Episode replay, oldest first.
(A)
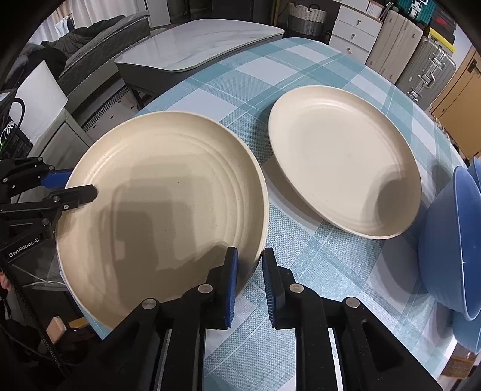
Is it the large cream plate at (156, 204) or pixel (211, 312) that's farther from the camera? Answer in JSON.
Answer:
{"estimate": "large cream plate at (156, 204)"}
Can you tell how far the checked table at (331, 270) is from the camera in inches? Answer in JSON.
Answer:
{"estimate_in": 5.7}
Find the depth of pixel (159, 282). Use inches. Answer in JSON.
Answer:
{"estimate_in": 5.1}
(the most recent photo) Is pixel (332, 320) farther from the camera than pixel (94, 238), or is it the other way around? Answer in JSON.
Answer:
{"estimate": "pixel (94, 238)"}
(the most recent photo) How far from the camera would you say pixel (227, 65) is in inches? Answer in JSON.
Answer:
{"estimate_in": 9.3}
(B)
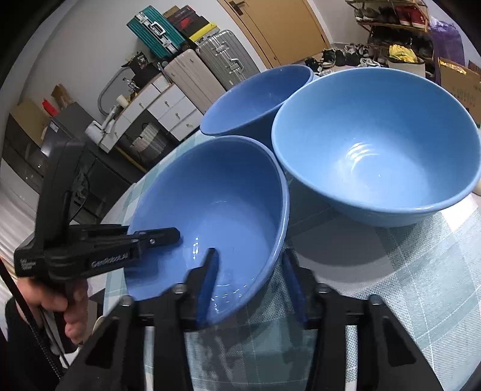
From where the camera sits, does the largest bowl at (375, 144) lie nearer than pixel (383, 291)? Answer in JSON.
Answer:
{"estimate": false}
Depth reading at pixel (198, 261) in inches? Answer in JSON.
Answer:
{"estimate_in": 7.4}
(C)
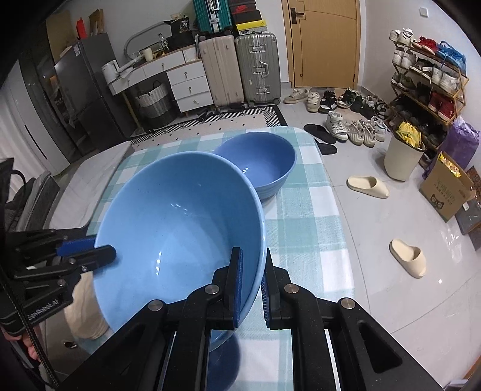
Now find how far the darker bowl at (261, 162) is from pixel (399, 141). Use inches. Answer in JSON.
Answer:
{"estimate_in": 35.5}
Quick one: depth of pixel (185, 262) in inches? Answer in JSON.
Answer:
{"estimate_in": 6.9}
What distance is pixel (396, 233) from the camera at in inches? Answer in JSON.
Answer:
{"estimate_in": 28.4}
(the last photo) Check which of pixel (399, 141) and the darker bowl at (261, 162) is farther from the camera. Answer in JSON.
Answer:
{"estimate": "pixel (399, 141)"}
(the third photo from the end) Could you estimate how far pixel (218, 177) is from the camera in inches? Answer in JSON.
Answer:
{"estimate_in": 6.1}
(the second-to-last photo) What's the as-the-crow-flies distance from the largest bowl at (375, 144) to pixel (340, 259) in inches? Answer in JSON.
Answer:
{"estimate_in": 5.1}
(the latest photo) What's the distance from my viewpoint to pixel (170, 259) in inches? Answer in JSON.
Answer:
{"estimate_in": 7.0}
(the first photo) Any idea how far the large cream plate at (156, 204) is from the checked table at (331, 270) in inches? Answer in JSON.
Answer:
{"estimate_in": 6.5}
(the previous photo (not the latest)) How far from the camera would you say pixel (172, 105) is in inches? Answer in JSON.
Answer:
{"estimate_in": 53.0}
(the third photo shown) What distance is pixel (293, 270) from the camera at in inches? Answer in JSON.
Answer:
{"estimate_in": 11.7}
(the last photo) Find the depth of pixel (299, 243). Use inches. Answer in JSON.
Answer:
{"estimate_in": 12.8}
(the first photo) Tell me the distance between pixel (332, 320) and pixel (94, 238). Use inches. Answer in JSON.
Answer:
{"estimate_in": 7.8}
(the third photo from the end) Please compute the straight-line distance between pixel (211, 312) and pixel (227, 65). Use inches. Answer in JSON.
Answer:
{"estimate_in": 12.8}
